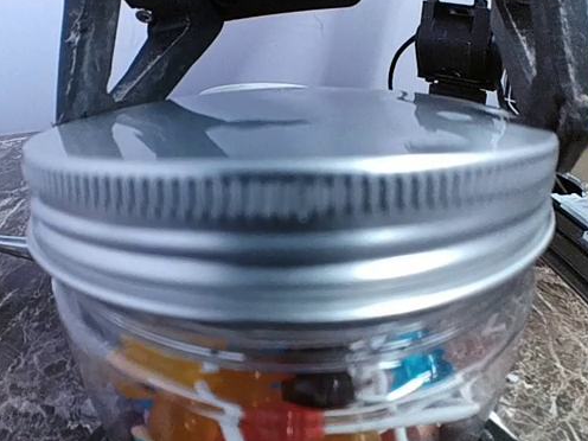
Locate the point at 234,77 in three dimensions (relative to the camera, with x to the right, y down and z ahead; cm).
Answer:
(-8.6, -20.5, 55.7)

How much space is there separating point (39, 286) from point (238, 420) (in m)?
0.19

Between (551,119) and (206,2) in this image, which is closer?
(551,119)

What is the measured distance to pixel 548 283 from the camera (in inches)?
7.94

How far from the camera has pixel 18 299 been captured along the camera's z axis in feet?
0.57

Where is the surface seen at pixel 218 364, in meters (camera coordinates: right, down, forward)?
(-0.009, 0.017, 0.044)

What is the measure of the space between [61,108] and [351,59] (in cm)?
56.5

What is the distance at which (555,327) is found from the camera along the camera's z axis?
0.17 metres

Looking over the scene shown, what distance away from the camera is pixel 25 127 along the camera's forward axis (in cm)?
53.6

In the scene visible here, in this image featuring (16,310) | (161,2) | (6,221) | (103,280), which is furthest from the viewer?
(6,221)

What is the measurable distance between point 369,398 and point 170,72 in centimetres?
9.6

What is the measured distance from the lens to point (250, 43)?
0.54 meters

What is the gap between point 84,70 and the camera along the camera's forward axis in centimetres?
7.3

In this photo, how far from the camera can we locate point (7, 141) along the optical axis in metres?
0.42

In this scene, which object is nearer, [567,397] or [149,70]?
[149,70]

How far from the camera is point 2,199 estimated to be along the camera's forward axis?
0.28 metres

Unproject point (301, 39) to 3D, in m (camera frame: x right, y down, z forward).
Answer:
(0.012, -0.261, 0.550)

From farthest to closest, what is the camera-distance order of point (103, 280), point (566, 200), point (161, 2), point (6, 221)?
point (566, 200) → point (6, 221) → point (161, 2) → point (103, 280)

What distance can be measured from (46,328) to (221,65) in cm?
47.2

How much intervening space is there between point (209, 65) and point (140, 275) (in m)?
0.56

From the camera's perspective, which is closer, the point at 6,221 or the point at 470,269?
the point at 470,269

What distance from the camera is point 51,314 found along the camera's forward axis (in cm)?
16.9

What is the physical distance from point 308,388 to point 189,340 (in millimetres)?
15
